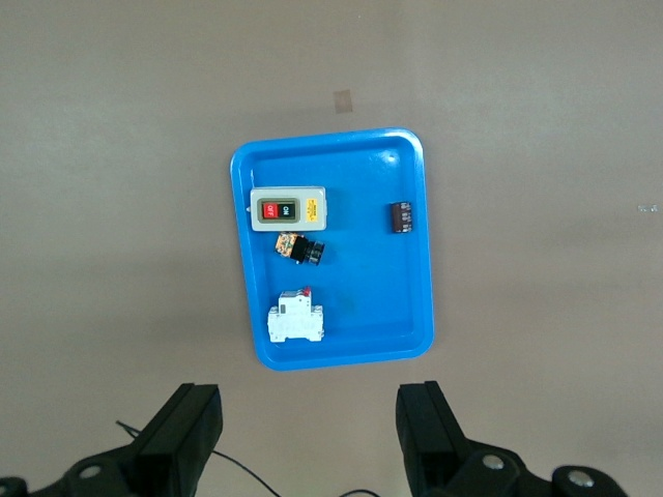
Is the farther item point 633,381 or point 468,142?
point 633,381

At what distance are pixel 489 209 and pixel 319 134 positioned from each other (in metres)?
0.271

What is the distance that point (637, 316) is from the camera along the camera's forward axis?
0.622 meters

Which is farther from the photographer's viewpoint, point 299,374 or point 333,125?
point 299,374

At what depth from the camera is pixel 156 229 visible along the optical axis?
58.6 cm

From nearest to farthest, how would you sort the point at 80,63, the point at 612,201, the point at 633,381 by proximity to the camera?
the point at 80,63, the point at 612,201, the point at 633,381

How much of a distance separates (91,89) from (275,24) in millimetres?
269

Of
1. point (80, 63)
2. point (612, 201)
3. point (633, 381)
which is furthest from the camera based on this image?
point (633, 381)

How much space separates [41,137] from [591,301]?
0.846 metres

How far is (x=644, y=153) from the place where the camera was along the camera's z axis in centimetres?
57.7

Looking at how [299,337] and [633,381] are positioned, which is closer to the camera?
[299,337]

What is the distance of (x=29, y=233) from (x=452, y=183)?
2.043ft

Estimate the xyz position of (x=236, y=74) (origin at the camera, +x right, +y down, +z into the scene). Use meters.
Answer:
(-0.135, -0.247, 0.550)

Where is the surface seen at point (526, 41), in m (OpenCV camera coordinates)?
(0.264, -0.291, 0.548)

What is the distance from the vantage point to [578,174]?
0.582 meters

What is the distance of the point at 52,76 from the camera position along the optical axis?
547mm

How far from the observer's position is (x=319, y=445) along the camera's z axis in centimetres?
65.3

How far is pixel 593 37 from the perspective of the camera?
1.799 feet

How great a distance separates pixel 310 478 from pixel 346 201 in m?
0.462

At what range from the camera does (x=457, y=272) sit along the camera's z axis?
0.605 meters

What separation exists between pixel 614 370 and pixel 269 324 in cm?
55.2

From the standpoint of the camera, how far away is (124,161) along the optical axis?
56.8 centimetres

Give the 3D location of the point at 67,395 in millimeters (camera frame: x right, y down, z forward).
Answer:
(-424, 225, 631)
